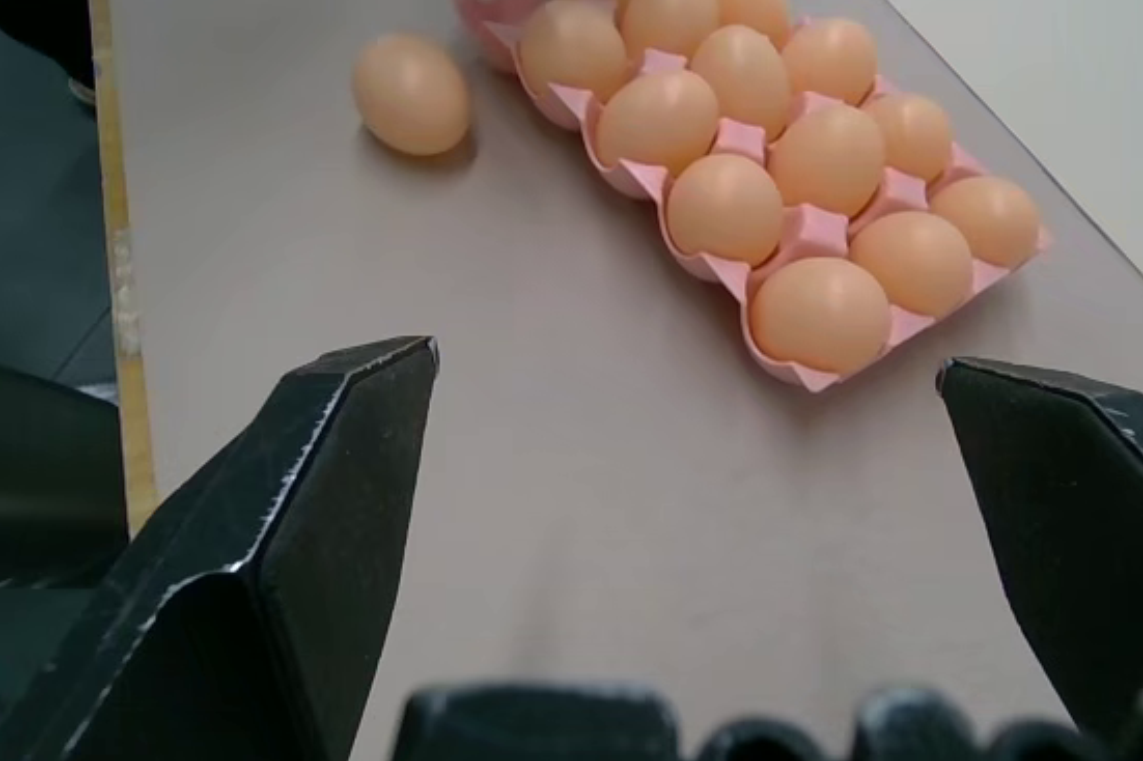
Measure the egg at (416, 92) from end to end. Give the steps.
Actual size ≈ 3.8 cm
Endpoints: (363, 119), (459, 71)
Size in the image = √((459 − 363)² + (119 − 71)²) = 107 px
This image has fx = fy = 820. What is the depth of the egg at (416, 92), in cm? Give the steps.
Distance from the camera = focal length × actual size ÷ size in the image = 820 × 3.8 ÷ 107 = 29.1 cm
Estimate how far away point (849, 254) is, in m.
0.28
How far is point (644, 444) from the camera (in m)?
0.25
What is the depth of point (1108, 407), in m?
0.07
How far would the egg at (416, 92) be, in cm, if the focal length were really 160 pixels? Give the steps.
Distance from the camera = focal length × actual size ÷ size in the image = 160 × 3.8 ÷ 107 = 5.7 cm
